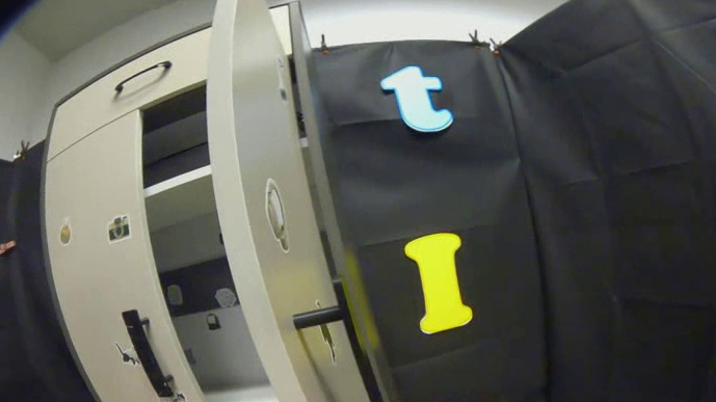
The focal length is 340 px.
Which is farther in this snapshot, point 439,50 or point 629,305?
point 439,50

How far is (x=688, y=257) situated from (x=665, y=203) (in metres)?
0.143

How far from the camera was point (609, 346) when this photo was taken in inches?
23.56

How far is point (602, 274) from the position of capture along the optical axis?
2.142 feet

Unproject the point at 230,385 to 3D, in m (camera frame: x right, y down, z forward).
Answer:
(-0.300, 0.431, 0.581)

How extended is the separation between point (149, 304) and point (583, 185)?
0.944m

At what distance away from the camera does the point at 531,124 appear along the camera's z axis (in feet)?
2.907

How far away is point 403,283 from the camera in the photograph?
32.96 inches

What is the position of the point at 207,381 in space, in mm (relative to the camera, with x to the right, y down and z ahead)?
(-365, 434, 594)

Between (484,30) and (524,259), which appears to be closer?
(524,259)

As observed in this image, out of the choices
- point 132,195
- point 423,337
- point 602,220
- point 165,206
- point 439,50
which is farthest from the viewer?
point 439,50

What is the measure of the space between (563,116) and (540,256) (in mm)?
472

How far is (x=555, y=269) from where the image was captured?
31.92 inches

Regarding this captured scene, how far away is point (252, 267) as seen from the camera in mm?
148

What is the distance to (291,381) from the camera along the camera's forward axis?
5.37 inches

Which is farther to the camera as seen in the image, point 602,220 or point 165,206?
point 602,220

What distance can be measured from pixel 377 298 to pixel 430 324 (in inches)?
6.57

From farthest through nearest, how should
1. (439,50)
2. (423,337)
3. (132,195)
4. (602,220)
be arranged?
(439,50), (423,337), (602,220), (132,195)

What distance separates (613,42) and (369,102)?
2.326ft

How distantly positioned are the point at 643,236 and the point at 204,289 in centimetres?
97.9

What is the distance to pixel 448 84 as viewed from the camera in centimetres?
99.3

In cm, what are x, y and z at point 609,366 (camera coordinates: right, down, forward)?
(65.9, 47.2, 58.5)

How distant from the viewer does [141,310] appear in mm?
350
